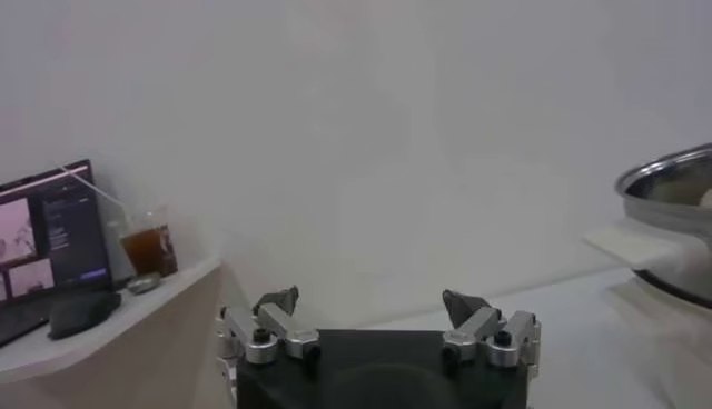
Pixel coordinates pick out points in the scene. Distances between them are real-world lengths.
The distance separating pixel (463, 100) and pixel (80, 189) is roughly 76.2 cm.
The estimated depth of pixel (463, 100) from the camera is 64.3 cm.
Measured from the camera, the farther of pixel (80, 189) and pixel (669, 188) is pixel (80, 189).
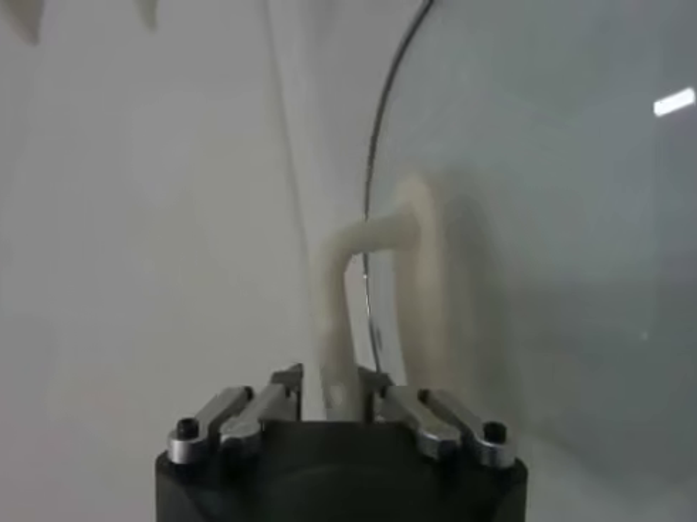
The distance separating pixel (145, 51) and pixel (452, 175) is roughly 48.9 cm.
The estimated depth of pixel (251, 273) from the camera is 57.9 cm.
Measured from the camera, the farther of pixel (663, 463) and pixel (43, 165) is pixel (43, 165).
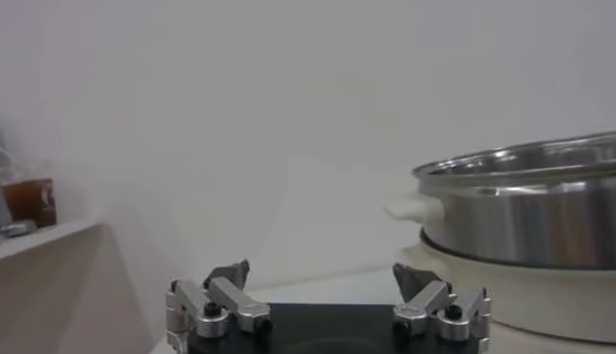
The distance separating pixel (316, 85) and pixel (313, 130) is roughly 9.2 cm.
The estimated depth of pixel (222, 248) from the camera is 77.1 cm.
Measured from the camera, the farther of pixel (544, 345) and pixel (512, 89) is pixel (512, 89).
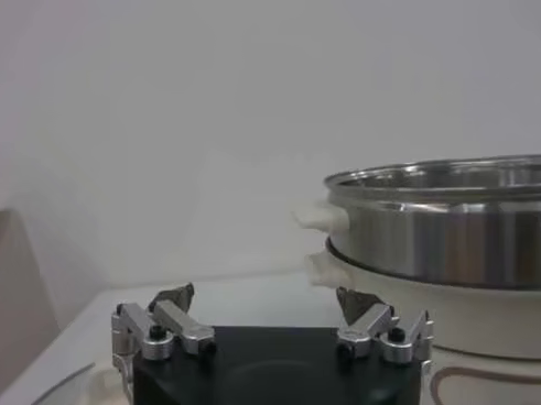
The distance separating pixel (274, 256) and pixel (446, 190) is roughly 52.4 cm.
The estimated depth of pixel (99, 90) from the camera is 70.4 cm.
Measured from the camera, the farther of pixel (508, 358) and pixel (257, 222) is pixel (257, 222).
